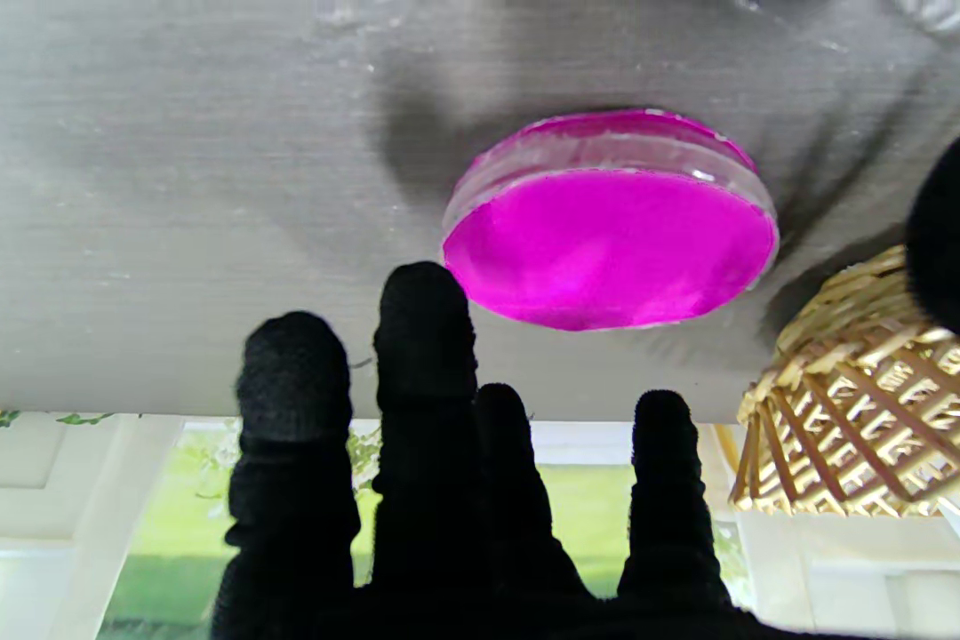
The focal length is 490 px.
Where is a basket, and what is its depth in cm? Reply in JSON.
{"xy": [877, 414], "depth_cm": 13.2}
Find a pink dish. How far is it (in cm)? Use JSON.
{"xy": [612, 223], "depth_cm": 11.2}
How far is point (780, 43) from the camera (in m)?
0.09
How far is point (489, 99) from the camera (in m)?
0.10
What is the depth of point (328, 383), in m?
0.09
